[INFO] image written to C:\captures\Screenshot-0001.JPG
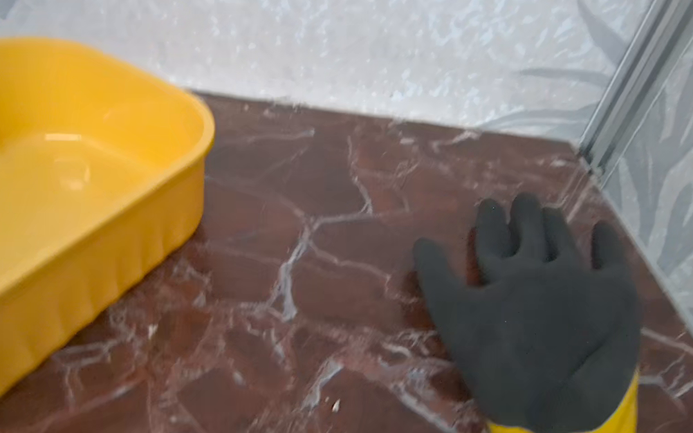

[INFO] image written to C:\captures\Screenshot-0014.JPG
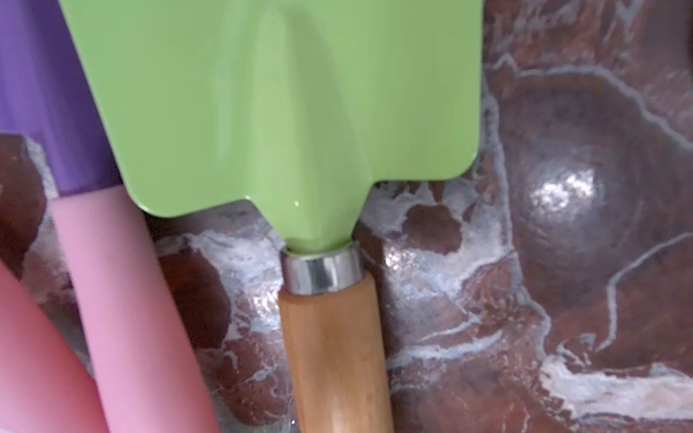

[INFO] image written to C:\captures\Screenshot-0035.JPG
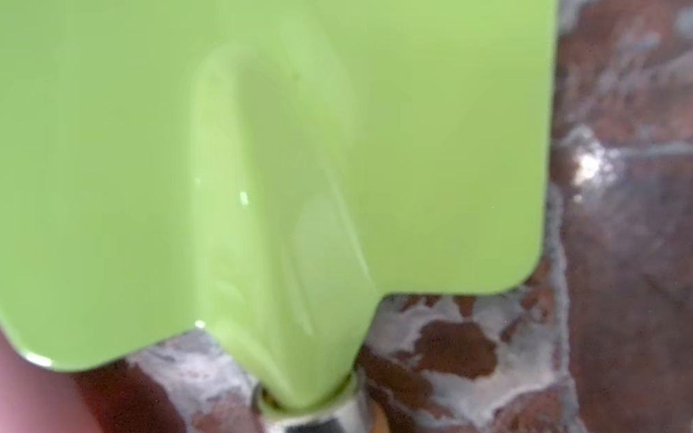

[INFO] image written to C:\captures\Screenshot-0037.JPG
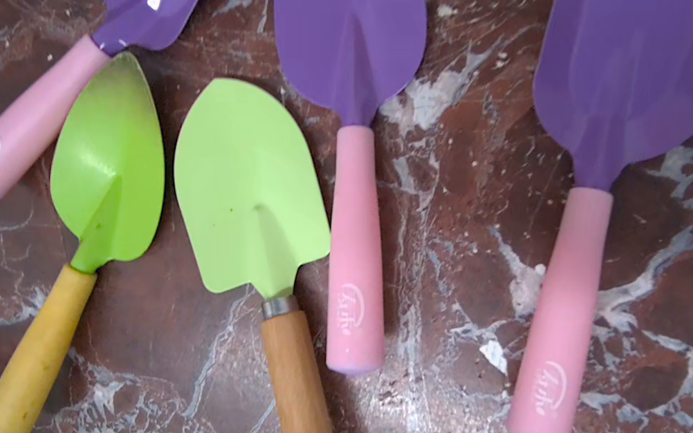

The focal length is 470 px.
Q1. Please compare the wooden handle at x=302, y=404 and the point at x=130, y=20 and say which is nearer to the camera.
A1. the wooden handle at x=302, y=404

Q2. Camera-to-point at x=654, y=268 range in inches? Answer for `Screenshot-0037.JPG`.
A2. ~7.6 in

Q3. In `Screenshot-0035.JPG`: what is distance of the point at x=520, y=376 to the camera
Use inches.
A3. ~3.1 in

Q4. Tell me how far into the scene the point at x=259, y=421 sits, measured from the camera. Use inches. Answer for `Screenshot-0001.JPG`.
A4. ~8.6 in

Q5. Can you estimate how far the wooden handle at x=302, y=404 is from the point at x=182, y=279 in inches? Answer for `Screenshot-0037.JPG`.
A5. ~3.8 in

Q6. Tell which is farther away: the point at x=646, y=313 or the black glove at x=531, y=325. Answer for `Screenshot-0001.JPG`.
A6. the point at x=646, y=313

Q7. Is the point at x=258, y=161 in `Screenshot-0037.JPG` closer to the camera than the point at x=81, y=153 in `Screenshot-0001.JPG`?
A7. yep

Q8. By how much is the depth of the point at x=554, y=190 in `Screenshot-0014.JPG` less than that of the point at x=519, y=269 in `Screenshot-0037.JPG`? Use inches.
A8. 4.2 in

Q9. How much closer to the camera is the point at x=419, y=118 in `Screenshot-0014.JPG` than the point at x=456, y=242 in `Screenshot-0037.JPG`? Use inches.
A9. 4.8 in

